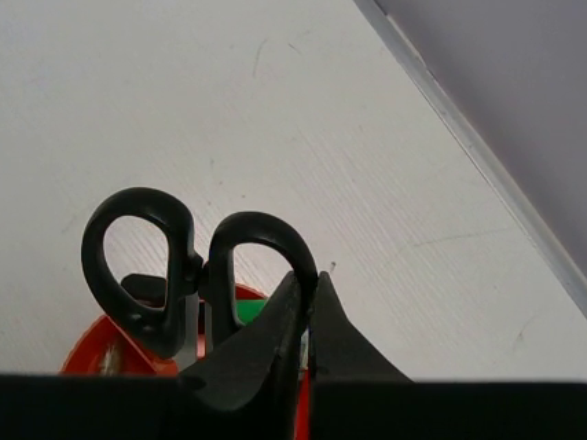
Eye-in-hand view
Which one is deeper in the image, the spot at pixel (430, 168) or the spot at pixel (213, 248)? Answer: spot at pixel (430, 168)
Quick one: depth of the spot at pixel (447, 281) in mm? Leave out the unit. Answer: 446
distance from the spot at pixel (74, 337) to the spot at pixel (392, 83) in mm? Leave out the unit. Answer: 334
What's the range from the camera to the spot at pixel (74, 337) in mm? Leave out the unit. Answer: 375
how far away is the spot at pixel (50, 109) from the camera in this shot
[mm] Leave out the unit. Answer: 416
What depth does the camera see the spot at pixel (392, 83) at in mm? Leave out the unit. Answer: 488
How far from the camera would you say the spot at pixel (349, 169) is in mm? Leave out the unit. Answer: 455
